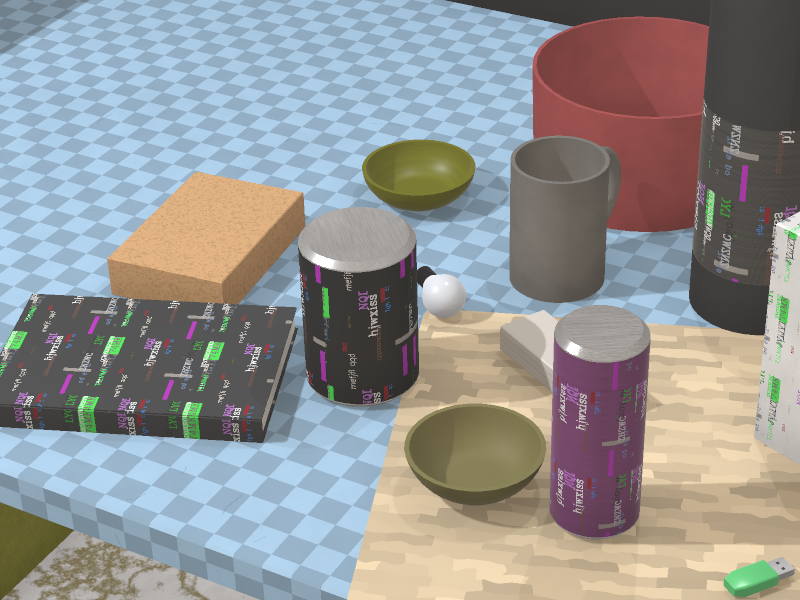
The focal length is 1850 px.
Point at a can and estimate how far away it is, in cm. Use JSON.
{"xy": [598, 420], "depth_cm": 102.2}
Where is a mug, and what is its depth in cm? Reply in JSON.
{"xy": [560, 216], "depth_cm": 124.4}
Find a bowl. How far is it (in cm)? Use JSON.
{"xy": [418, 174], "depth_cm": 142.5}
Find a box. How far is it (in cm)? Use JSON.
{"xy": [207, 242], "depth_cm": 130.1}
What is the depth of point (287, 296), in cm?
129.7
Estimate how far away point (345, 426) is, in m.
1.171
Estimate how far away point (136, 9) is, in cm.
170.6
